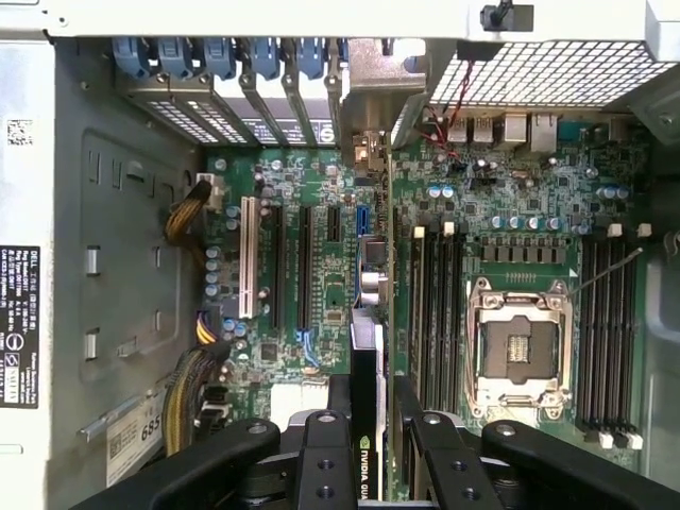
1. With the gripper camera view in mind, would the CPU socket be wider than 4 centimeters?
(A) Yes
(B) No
(A)
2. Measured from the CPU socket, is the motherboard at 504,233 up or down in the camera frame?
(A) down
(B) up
(B)
